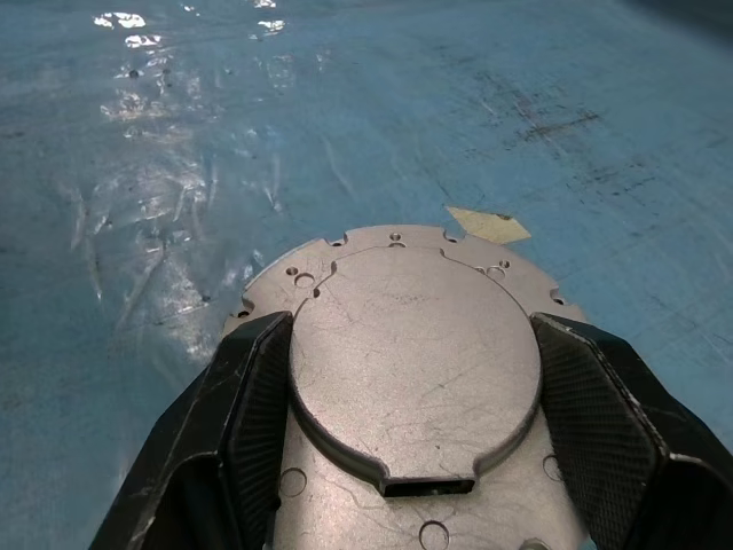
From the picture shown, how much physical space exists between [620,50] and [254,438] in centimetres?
35.6

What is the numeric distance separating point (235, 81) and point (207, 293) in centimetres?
15.3

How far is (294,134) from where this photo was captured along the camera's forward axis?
0.224 meters

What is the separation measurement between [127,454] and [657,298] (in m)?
0.185

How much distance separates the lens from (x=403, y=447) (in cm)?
8.1

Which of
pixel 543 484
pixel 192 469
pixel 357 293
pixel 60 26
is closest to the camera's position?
pixel 192 469

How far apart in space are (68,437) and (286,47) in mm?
253

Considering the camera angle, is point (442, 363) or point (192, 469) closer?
point (192, 469)

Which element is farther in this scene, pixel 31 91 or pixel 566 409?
pixel 31 91

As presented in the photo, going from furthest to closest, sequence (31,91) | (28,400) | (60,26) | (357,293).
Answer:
1. (60,26)
2. (31,91)
3. (28,400)
4. (357,293)

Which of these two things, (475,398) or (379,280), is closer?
(475,398)

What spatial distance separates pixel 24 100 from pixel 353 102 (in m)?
0.170

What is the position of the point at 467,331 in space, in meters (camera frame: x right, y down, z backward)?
(0.023, 0.012, -0.098)

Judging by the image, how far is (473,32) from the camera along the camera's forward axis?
317mm

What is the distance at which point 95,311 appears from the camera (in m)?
0.151

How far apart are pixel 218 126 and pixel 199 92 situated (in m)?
0.037

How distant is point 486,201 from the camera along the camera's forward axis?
19.9 cm

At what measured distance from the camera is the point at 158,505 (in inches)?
2.19

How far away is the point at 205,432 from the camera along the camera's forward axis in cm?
6.5

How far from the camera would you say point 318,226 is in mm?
184

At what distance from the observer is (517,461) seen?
0.086 m

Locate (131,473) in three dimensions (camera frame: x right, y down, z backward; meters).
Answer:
(-0.031, 0.026, -0.060)

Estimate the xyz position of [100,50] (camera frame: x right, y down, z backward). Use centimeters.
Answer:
(-15.8, -13.8, -27.0)
